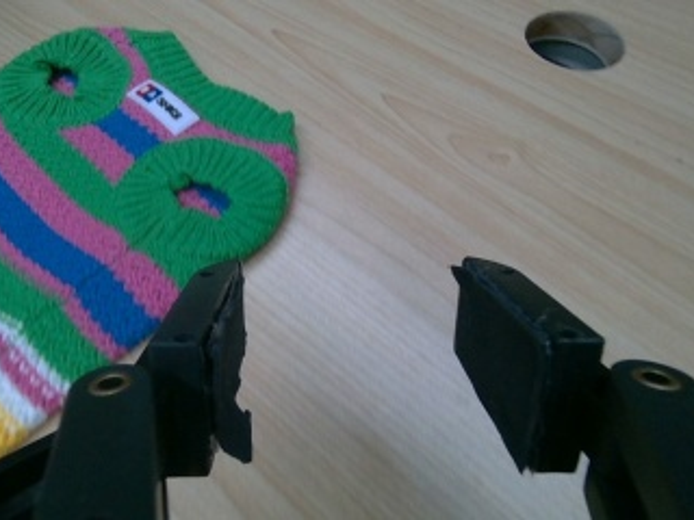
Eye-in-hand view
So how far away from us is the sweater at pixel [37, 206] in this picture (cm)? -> Approximately 18.1 centimetres
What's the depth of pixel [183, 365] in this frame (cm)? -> Approximately 6.7 centimetres
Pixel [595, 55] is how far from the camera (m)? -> Approximately 0.258 metres
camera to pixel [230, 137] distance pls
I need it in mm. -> Approximately 203 millimetres
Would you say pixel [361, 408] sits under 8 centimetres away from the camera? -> No
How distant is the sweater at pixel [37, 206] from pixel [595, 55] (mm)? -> Approximately 281 millimetres
